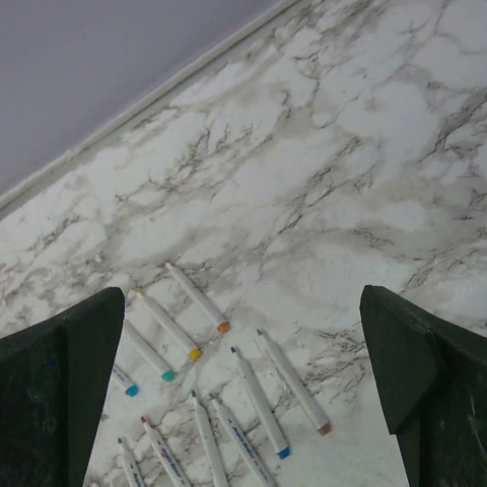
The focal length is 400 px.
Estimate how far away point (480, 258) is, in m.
0.342
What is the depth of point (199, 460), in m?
0.397
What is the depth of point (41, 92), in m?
0.478
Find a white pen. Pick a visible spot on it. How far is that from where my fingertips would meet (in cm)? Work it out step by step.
Where the fingertips would meet: pixel (242, 294), depth ~ 14.9 cm
White pen: pixel (260, 401), depth ~ 38.2 cm
Ahead = object depth - fingertip depth = 38.2 - 14.9 = 23.3 cm
Right of the fingertips ~ 0.6 cm
Down from the fingertips ~ 13.1 cm
Distance = sqrt(ahead**2 + right**2 + down**2) = sqrt(23.3**2 + 0.6**2 + 13.1**2) = 26.7 cm
